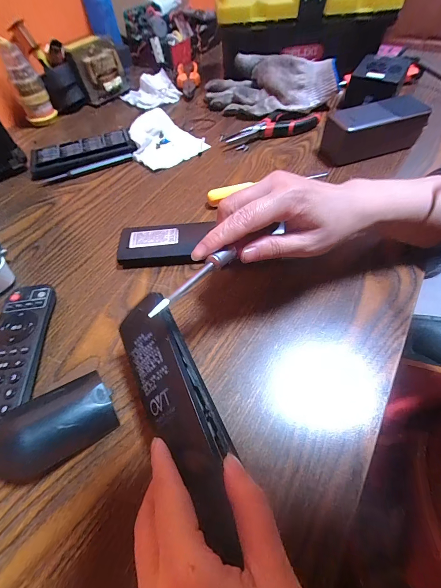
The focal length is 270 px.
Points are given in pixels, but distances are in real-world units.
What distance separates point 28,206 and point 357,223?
0.397 meters

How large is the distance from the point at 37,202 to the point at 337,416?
43.0 centimetres

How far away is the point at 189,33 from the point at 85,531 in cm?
83.3

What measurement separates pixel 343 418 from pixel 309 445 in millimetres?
34

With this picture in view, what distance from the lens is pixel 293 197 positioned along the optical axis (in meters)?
0.184

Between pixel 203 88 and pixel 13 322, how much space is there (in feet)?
1.681

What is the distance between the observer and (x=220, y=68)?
620 millimetres

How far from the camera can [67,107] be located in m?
0.502

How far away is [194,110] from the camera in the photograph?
500 millimetres

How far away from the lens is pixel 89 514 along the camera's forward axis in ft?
0.600

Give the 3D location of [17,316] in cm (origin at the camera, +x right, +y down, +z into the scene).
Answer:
(-18.5, 2.0, 24.9)

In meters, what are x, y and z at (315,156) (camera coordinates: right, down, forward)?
(0.140, -0.204, 0.405)

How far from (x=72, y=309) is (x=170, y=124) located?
1.156 feet

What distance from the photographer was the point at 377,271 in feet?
0.931

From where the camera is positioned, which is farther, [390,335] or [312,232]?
[390,335]

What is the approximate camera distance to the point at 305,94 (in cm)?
46.4

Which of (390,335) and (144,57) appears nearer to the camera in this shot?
(390,335)

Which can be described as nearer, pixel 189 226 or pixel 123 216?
pixel 189 226

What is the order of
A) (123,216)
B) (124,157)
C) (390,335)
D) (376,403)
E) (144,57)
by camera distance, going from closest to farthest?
(376,403) → (390,335) → (123,216) → (124,157) → (144,57)

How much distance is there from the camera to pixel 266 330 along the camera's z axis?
25.4 cm

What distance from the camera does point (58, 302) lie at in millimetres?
281

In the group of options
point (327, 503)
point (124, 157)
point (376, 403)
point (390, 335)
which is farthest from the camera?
point (124, 157)

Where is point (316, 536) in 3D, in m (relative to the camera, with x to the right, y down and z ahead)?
(0.060, 0.152, 0.171)
